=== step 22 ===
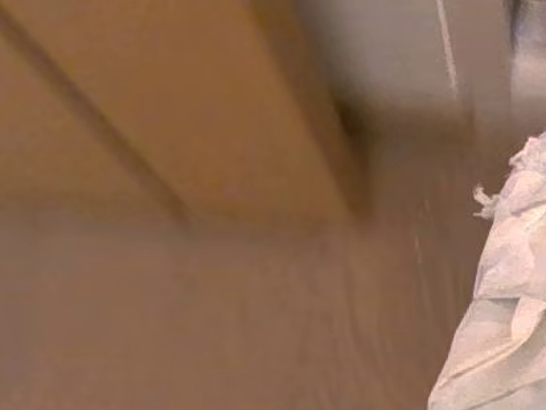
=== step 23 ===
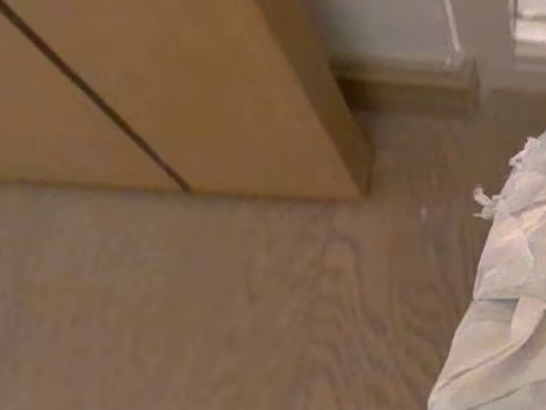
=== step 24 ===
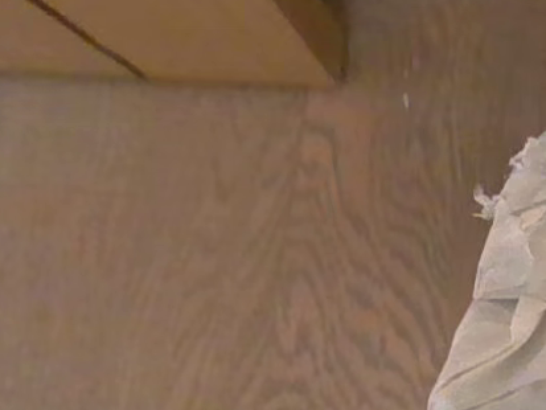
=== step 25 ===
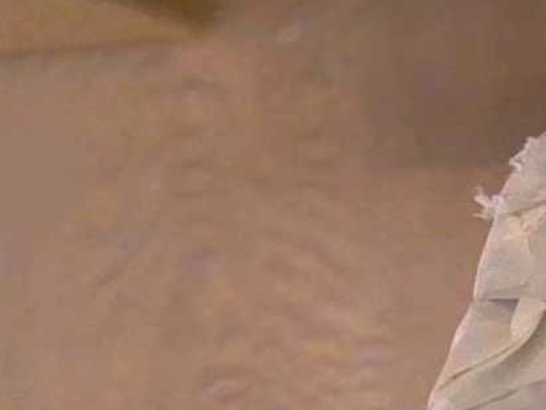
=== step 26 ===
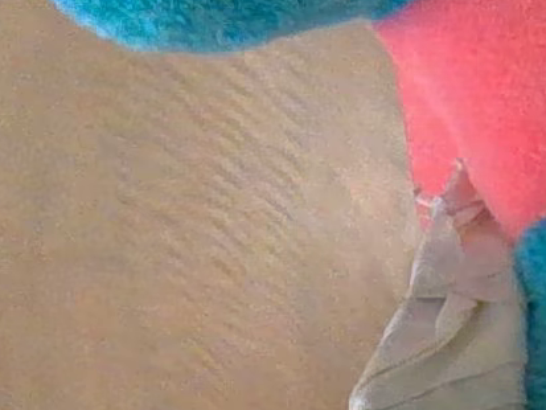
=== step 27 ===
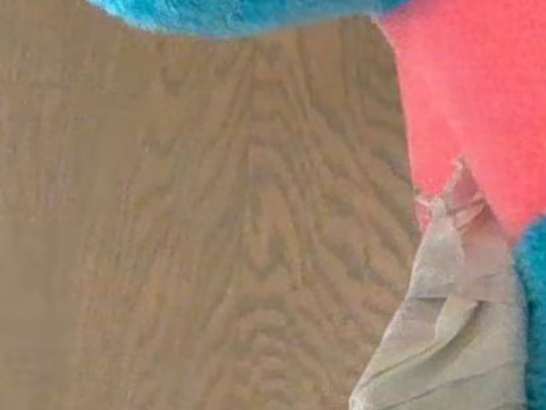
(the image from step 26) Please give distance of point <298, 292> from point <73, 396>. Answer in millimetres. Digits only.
202
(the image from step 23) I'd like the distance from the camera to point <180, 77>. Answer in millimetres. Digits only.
584
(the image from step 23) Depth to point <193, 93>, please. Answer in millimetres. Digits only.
601
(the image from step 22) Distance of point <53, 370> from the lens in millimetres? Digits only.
791
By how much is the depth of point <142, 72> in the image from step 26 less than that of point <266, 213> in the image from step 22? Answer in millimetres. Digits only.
146
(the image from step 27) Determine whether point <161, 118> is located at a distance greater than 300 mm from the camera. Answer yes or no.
Yes.
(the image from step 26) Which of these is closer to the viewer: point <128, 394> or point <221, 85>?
point <221, 85>
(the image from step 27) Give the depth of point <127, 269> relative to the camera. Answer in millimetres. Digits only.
625
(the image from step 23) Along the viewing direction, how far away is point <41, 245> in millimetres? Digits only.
830
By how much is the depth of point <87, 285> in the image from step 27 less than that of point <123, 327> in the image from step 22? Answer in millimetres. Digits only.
156
